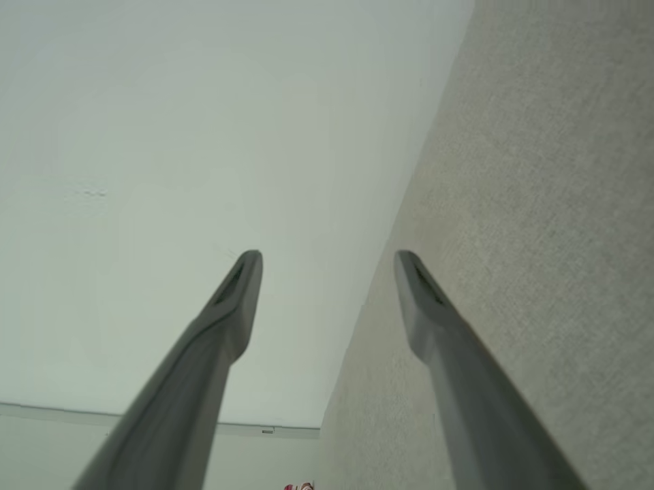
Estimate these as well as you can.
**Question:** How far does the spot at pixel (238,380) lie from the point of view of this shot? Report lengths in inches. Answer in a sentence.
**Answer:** In this image, the depth of the spot at pixel (238,380) is roughly 37.0 in.

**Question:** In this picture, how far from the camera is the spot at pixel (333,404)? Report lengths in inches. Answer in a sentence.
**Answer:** Looking through the camera, the spot at pixel (333,404) is about 24.0 in away.

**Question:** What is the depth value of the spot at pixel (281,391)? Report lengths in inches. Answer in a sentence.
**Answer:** Seen from the camera, the spot at pixel (281,391) lies at a depth of 38.6 in.

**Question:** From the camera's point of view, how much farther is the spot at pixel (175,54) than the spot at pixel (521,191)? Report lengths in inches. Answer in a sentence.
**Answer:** The distance from the camera to the spot at pixel (175,54) exceeds that to the spot at pixel (521,191) by 11.2 in.

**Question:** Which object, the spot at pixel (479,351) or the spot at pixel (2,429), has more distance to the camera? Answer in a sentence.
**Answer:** Ranking the spot at pixel (479,351) and the spot at pixel (2,429) by depth, the farther comes out as the spot at pixel (2,429).

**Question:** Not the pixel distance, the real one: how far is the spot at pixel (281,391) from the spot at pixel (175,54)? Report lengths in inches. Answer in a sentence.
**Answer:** The vector from the spot at pixel (281,391) to the spot at pixel (175,54) has a length of 34.6 in.

